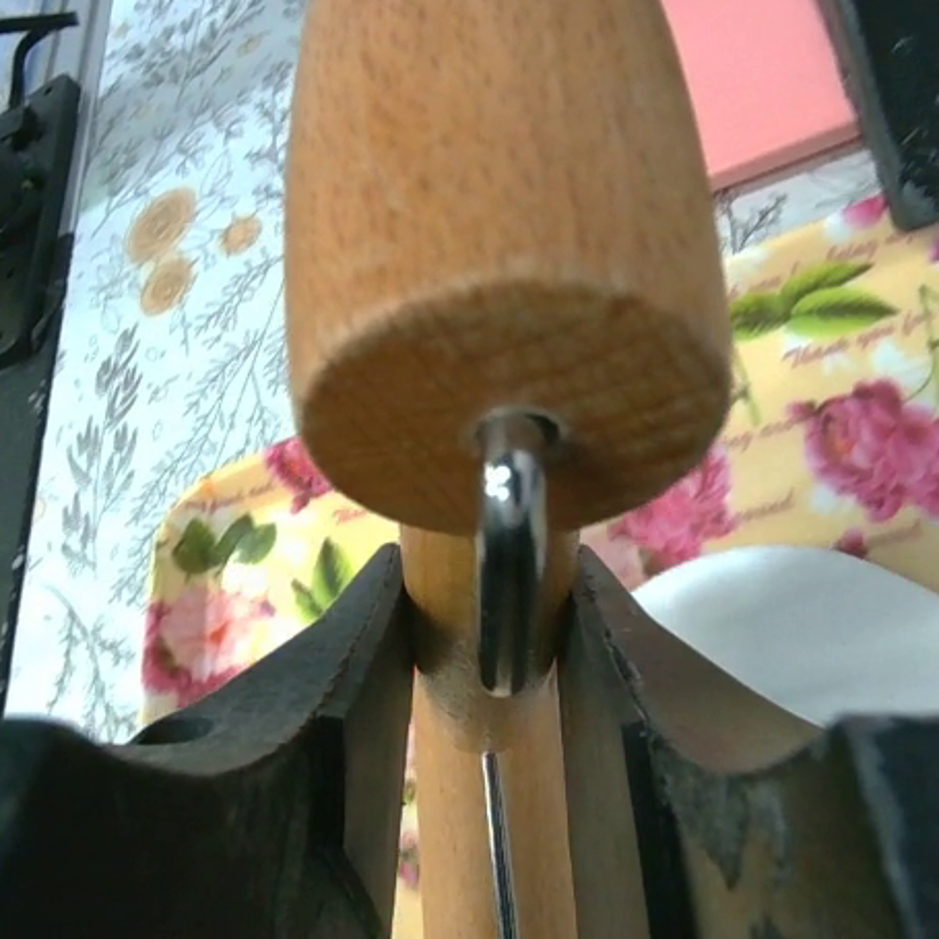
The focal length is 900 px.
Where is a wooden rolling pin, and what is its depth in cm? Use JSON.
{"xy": [510, 289], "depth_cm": 7.2}
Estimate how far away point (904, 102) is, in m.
0.196
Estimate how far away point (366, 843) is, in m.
0.081
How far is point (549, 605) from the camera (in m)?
0.114
